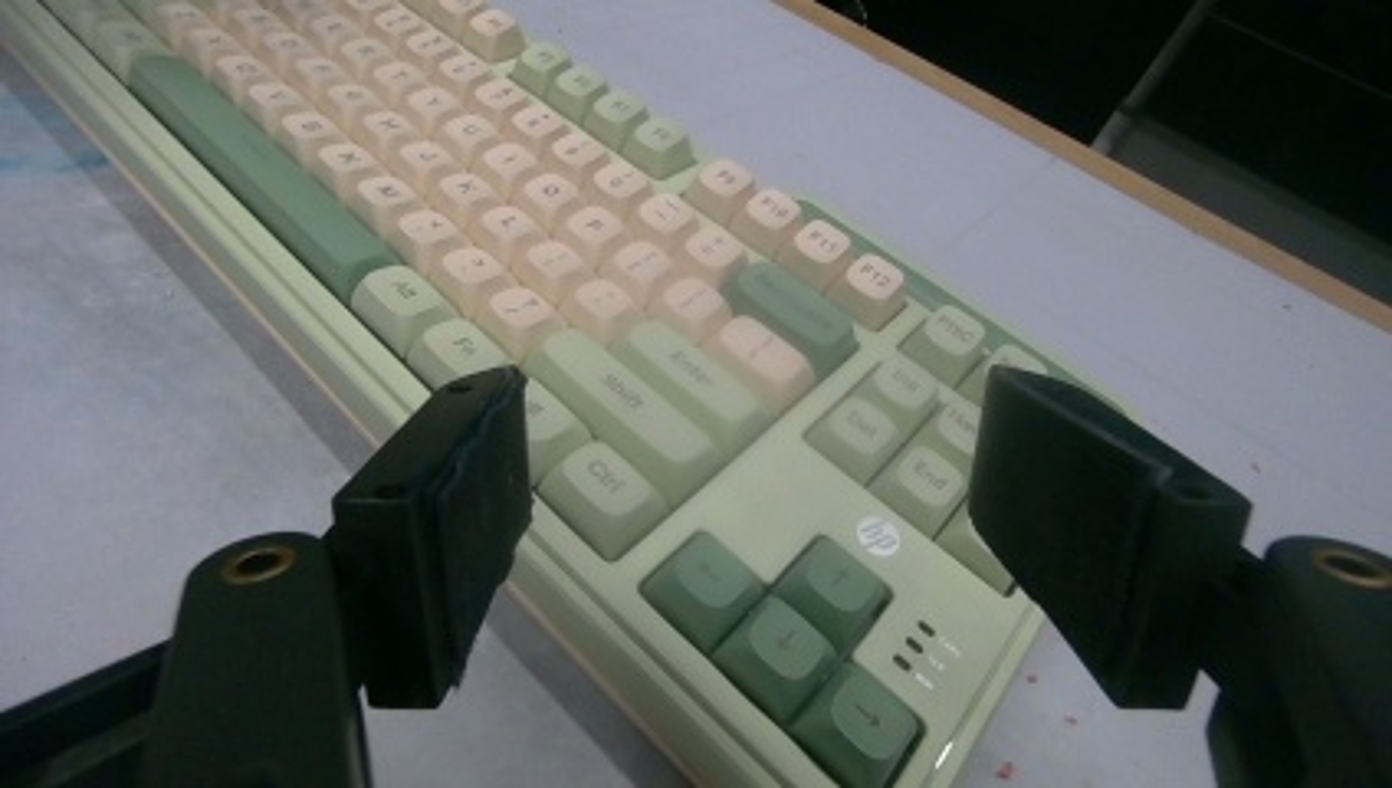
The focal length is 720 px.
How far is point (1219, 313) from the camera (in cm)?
31.5
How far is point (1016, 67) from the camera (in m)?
1.553
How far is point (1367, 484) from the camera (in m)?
0.258
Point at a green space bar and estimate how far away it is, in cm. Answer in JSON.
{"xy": [283, 195], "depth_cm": 18.6}
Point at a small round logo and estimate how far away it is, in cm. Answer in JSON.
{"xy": [878, 533], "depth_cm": 15.9}
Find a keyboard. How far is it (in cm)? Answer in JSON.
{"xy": [461, 218], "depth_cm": 19.8}
